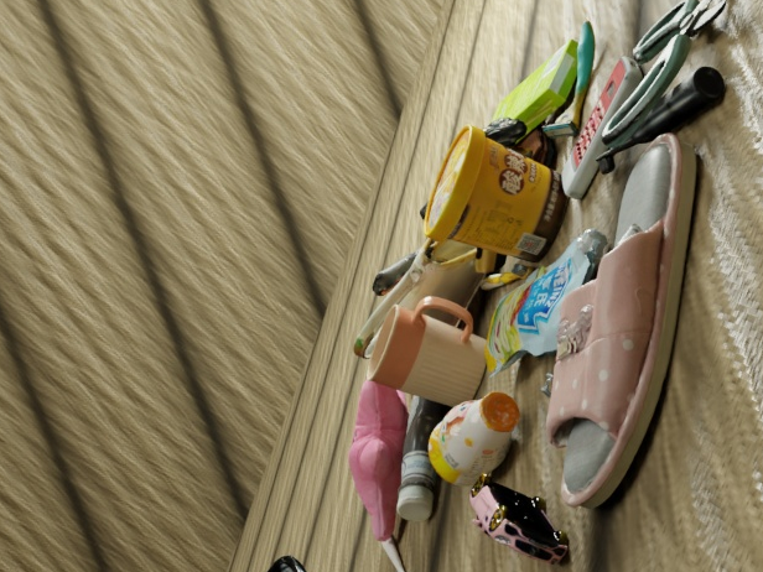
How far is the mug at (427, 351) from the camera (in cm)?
117.8
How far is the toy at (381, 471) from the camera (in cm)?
129.7
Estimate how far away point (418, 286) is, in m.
1.249
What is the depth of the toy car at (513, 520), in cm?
80.9
